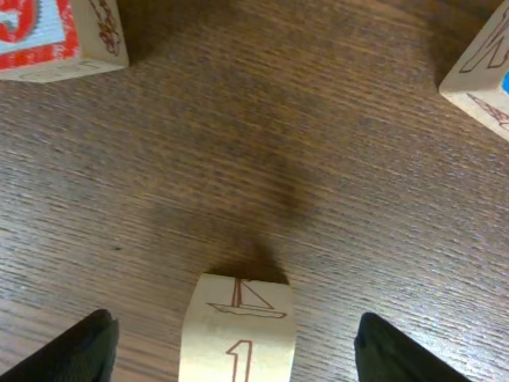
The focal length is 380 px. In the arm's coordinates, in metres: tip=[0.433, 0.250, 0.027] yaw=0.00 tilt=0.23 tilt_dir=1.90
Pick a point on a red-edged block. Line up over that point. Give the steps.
Red-edged block: pixel (37, 32)
Where the gripper would land: (233, 331)
Offset right in the image ≈ -0.045 m
Offset up in the image ≈ 0.072 m
Image right, in the arm's axes = (cos(yaw), sin(yaw)) = (cos(0.00), sin(0.00)) = (1.000, 0.000)
Image up, in the arm's axes = (-sin(yaw), cos(yaw)) = (0.000, 1.000)
Move = offset right * image right + offset up * image up = -0.045 * (1.000, 0.000) + 0.072 * (0.000, 1.000) = (-0.045, 0.072) m
New position = tip + move = (0.433, 0.250) + (-0.045, 0.072) = (0.388, 0.322) m
Length of the move = sqrt((-0.045)^2 + 0.072^2) = 0.085 m
Already lined up (within 0.02 m)? 0.085 >= 0.02, so no
